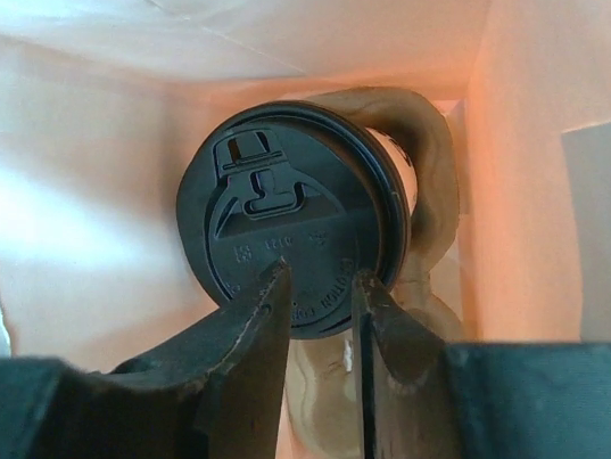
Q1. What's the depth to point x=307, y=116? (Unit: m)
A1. about 0.181 meters

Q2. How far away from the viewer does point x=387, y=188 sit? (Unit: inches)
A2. about 6.9 inches

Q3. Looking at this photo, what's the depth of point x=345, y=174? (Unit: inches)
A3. about 6.8 inches

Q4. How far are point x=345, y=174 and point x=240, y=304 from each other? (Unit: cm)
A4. about 7.8 centimeters

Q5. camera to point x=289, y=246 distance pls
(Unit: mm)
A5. about 188 millimeters

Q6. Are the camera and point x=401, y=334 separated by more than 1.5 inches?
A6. yes

